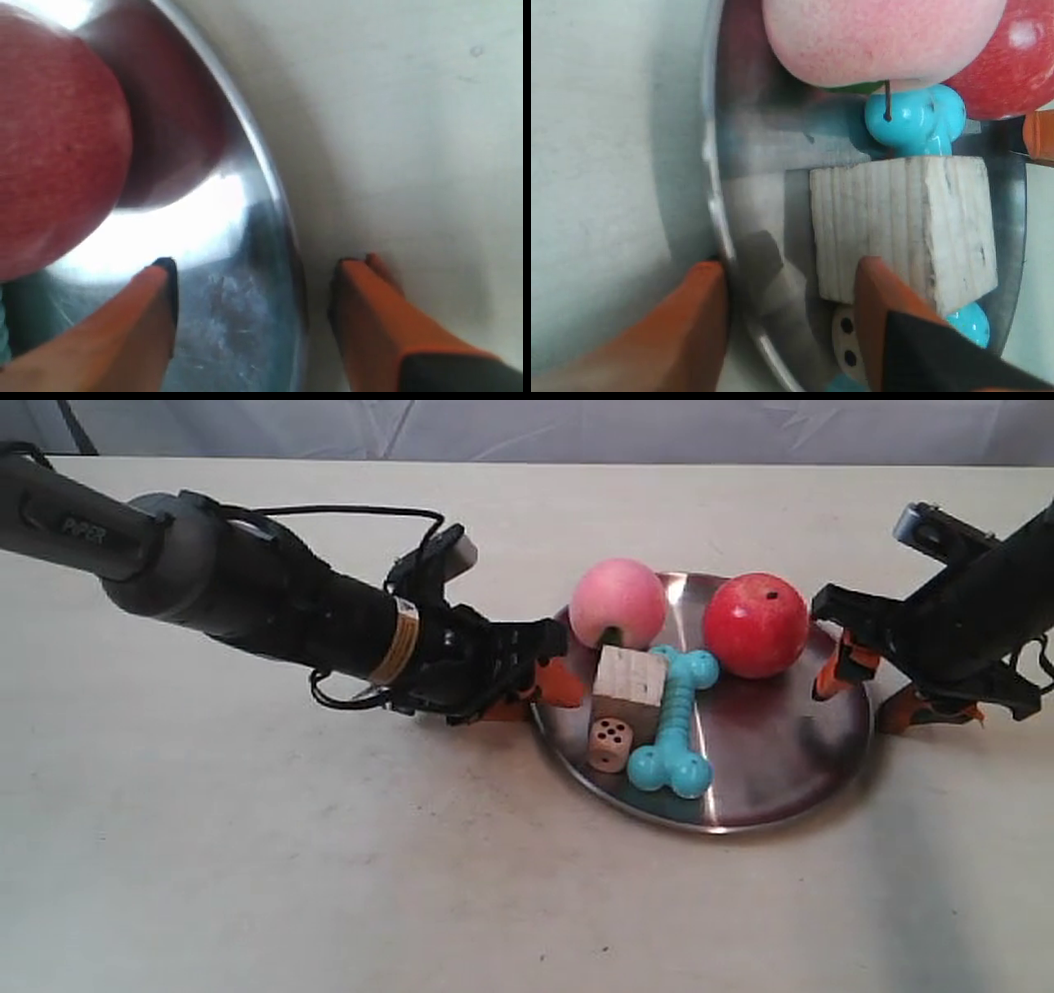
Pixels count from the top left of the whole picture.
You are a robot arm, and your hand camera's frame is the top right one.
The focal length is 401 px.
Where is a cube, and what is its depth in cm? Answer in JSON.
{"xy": [907, 228], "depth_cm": 12.3}
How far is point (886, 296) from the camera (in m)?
0.09
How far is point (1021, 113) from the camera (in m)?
0.20
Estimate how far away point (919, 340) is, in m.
0.07
